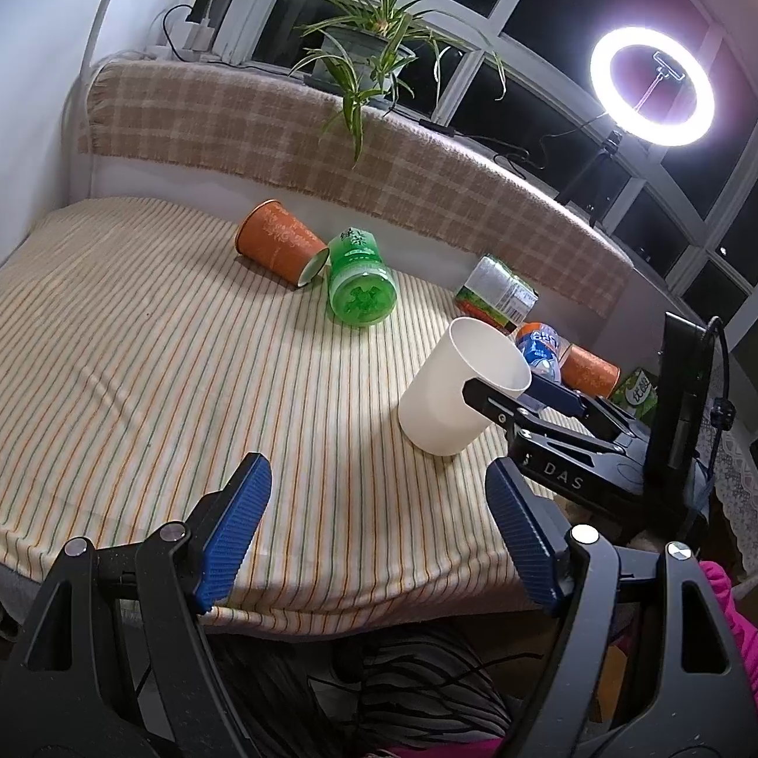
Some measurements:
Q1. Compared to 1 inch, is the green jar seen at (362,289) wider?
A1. yes

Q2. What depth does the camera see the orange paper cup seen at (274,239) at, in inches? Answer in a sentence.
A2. Relative to the camera, the orange paper cup seen at (274,239) sits at a depth of 13.3 inches.

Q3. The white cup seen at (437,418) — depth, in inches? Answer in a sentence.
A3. The distance between the camera and the white cup seen at (437,418) comes out to 10.4 inches.

